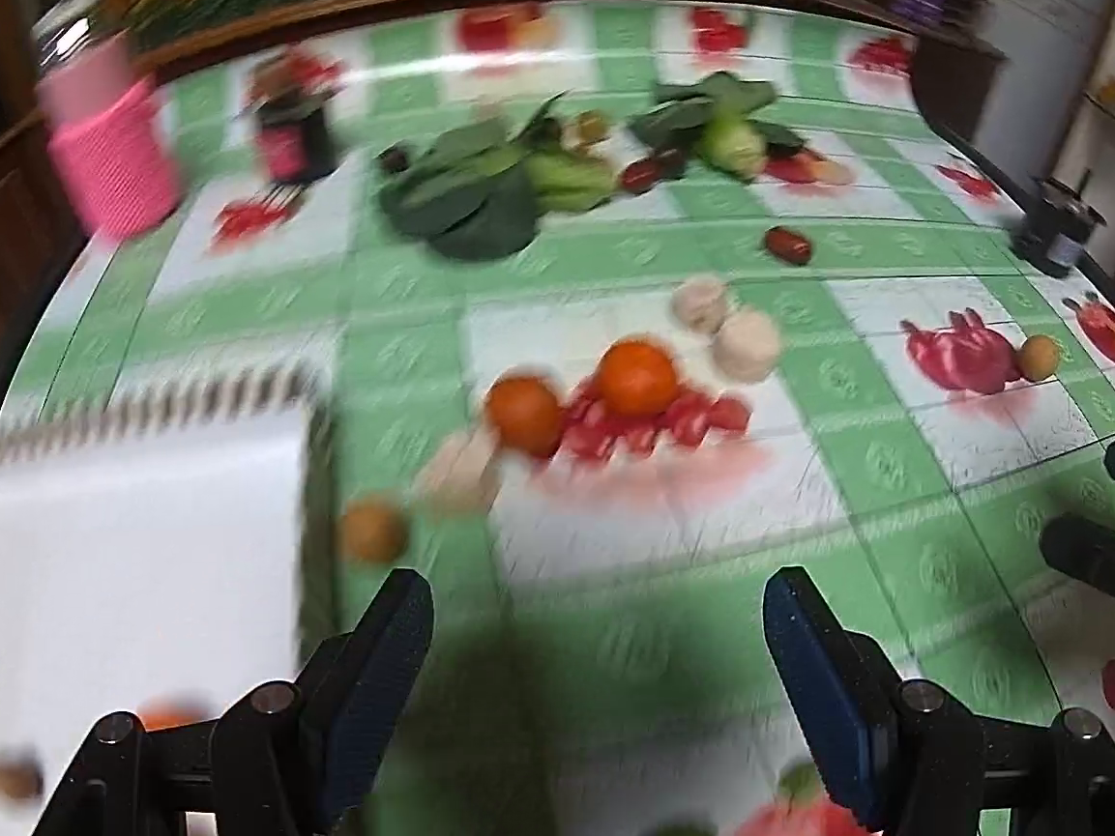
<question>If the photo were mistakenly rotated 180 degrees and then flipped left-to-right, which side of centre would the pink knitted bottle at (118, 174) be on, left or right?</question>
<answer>left</answer>
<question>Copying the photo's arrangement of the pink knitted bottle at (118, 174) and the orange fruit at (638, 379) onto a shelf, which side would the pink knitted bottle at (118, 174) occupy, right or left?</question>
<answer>left</answer>
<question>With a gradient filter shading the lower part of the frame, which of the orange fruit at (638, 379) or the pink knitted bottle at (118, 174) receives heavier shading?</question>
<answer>the orange fruit</answer>
